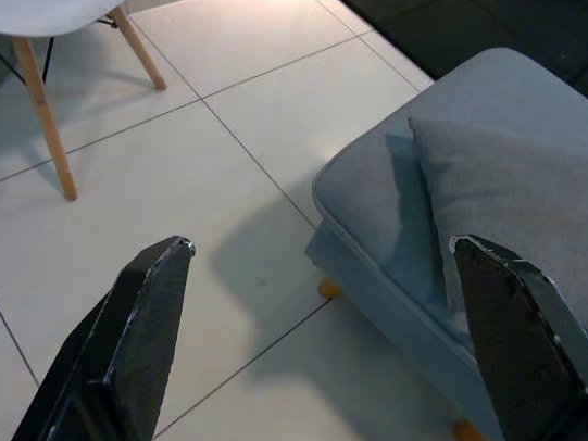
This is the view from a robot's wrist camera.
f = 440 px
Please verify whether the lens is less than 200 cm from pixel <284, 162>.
Yes
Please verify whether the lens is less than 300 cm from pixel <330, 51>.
Yes
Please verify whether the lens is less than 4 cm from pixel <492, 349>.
No
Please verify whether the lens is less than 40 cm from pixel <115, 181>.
No
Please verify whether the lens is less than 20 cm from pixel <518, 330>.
Yes
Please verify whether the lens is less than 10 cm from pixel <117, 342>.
Yes
